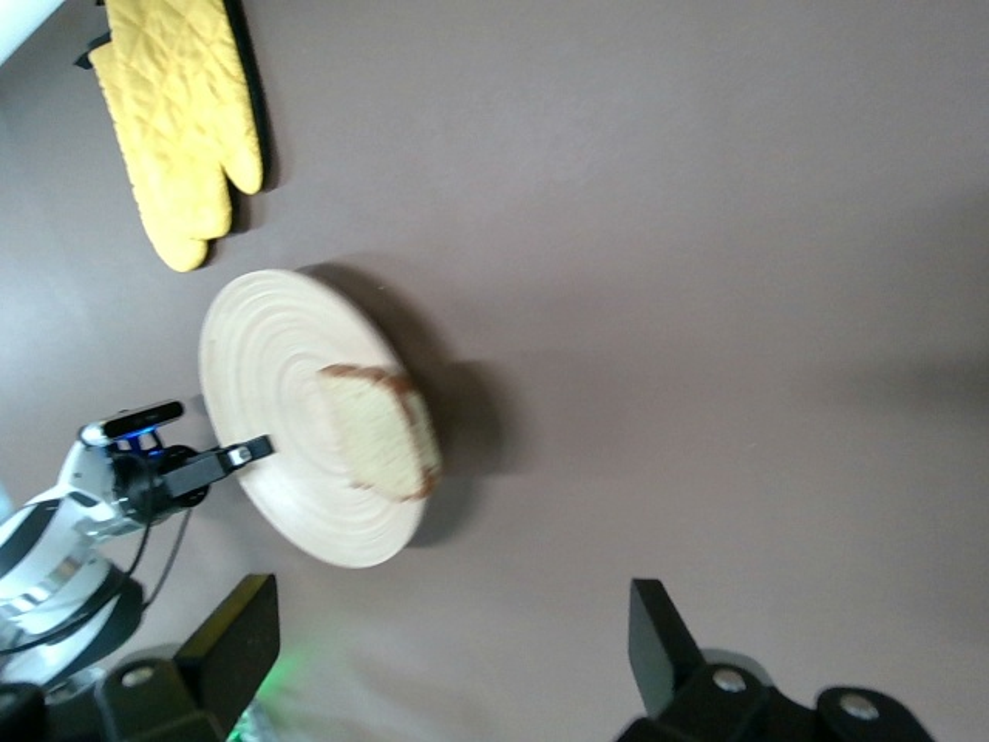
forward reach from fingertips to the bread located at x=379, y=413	382 mm.
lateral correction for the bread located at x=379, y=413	Left.
